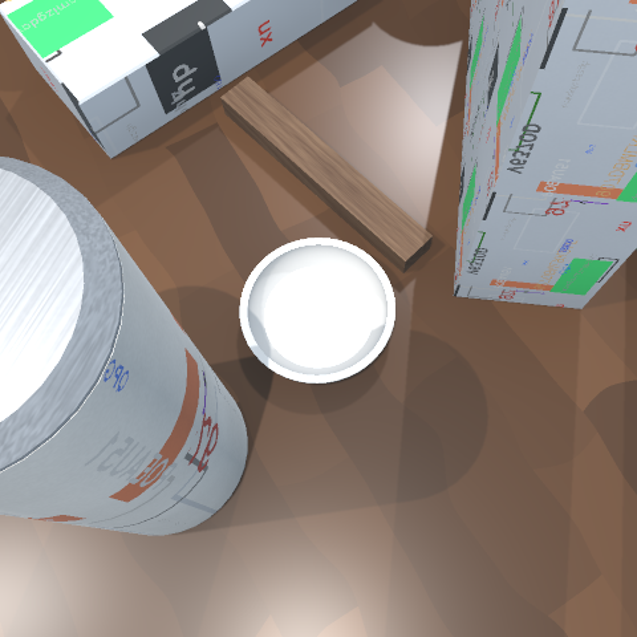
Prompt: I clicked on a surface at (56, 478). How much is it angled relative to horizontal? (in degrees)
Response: 90

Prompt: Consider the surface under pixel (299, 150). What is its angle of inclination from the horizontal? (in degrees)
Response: 0

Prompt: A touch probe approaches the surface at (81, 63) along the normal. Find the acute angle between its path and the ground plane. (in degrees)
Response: 90

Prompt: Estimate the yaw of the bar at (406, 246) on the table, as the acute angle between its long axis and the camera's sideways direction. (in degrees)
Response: 46

